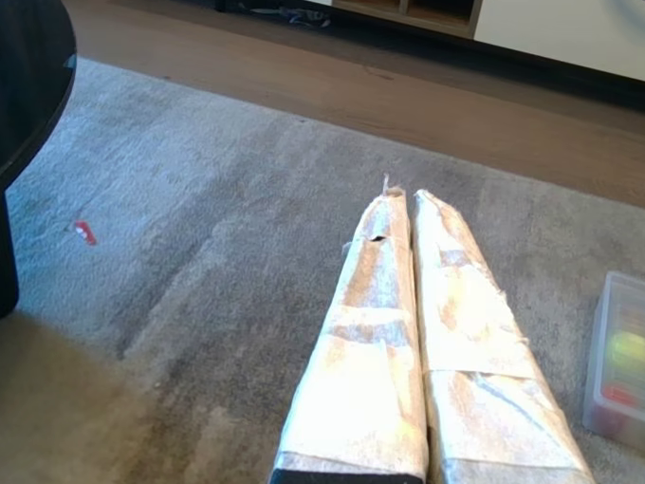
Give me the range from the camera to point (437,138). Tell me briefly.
The depth is 1.36m.
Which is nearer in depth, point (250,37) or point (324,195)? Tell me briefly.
Point (324,195) is nearer the lens.
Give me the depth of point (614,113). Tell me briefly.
Maybe 1.51m.
